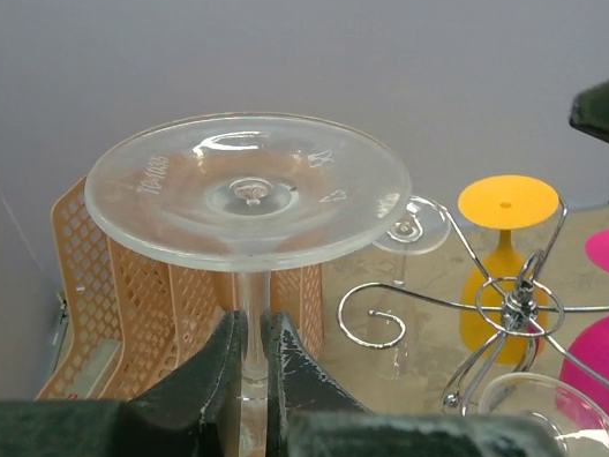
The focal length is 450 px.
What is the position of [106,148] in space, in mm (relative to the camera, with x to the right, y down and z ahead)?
(-308, -124, 686)

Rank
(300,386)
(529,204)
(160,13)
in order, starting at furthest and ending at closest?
(160,13), (529,204), (300,386)

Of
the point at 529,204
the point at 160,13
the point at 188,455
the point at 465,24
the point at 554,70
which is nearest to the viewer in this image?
the point at 188,455

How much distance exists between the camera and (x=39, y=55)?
0.592m

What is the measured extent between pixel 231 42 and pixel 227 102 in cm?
8.7

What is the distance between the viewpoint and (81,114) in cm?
64.9

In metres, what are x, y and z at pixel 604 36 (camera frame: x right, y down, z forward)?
(0.480, -0.307, 0.743)

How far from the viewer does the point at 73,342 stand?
59.5 cm

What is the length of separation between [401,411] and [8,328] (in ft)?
2.538

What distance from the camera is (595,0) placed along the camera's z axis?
2.312ft

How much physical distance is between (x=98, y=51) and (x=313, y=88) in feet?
1.013

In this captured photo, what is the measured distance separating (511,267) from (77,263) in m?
0.526

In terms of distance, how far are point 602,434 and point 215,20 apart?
610mm

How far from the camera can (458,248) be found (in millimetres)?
853

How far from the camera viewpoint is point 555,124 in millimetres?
824

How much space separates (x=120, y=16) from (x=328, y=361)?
21.94 inches

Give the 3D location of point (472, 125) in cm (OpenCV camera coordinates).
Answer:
(28.9, -17.7, 79.0)

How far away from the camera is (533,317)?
0.308 m

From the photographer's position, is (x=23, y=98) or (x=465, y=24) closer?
(x=23, y=98)

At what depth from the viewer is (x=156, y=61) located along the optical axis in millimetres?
627

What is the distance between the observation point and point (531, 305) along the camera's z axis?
0.304m

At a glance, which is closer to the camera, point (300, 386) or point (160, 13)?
point (300, 386)

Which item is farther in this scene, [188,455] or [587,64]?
[587,64]
